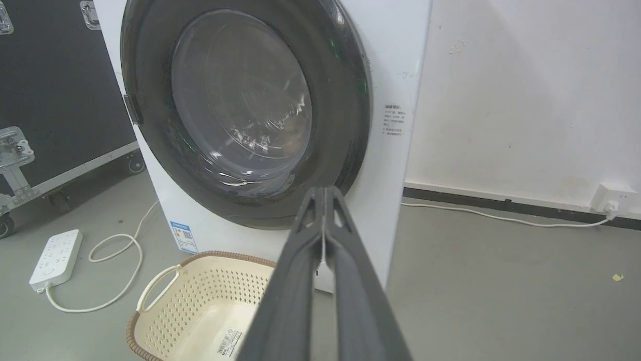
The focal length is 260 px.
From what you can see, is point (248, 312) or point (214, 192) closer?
point (214, 192)

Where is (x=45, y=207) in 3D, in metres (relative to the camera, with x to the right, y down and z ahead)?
(-1.194, 0.116, 1.030)

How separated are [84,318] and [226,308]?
1.209 ft

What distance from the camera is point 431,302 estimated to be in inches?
25.33

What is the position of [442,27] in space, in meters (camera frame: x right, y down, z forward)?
(0.367, -0.462, 0.753)

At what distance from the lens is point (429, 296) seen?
2.162ft

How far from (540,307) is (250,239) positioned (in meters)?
0.747

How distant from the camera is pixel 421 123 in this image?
2.937ft

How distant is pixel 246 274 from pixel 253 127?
1.127ft

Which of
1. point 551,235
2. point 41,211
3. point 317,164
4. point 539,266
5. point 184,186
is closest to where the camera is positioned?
point 317,164

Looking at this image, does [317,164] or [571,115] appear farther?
[571,115]

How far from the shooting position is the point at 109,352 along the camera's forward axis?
53.8cm

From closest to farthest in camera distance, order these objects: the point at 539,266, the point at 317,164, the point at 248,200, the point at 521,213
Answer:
1. the point at 317,164
2. the point at 248,200
3. the point at 539,266
4. the point at 521,213

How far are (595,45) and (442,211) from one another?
654mm

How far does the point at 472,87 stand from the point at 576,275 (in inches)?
24.58

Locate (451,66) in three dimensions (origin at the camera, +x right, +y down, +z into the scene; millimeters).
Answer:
(412, -358, 791)

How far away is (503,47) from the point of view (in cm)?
72.6

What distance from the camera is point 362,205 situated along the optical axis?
47.7 cm

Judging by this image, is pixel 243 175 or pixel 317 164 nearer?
pixel 317 164

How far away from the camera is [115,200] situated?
108.8 cm

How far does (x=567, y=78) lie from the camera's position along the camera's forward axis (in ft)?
2.334

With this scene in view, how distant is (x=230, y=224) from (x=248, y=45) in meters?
0.408

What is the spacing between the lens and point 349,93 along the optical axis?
343 millimetres
